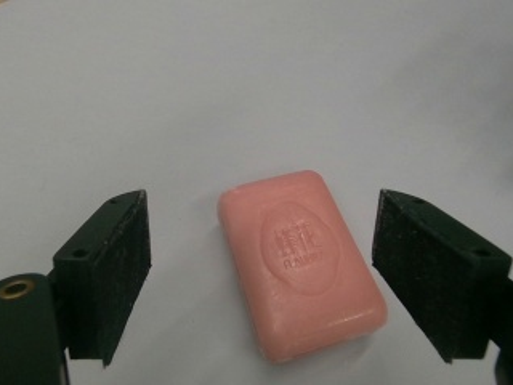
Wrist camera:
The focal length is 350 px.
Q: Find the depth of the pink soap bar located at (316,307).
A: approx. 13.1 centimeters
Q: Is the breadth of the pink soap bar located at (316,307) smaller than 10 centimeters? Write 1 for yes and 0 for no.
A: 1
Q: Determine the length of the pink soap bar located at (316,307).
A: approx. 7.3 centimeters
